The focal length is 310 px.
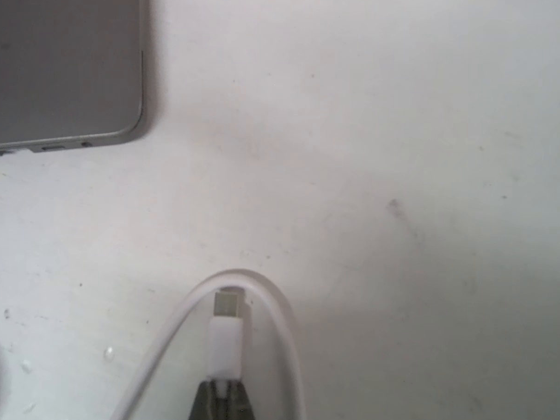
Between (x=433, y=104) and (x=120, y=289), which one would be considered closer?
(x=120, y=289)

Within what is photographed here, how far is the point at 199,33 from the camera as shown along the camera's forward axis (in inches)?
5.01

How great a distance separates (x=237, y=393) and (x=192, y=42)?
122mm

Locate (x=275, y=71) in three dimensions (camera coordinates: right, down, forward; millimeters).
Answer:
(-3, -51, 128)

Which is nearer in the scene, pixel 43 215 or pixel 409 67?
pixel 43 215

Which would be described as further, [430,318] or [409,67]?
[409,67]

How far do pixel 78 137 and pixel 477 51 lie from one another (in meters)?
0.158

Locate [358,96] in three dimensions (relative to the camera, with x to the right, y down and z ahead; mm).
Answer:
(29, -41, 132)

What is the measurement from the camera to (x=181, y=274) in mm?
101

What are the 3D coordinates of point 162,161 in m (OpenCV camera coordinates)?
(-0.044, -0.017, 0.110)

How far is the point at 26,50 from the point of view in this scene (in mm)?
101

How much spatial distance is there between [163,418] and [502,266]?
0.398 ft

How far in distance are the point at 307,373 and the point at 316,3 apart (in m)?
0.136

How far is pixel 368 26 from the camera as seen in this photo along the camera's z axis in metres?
0.142

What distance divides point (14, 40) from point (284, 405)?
0.154 metres

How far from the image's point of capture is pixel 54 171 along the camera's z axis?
10.2 cm

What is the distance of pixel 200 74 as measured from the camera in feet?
0.402

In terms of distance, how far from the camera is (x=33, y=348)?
0.086 metres

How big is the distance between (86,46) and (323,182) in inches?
3.92

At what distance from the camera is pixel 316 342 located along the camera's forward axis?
0.104 meters

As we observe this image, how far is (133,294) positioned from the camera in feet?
0.317
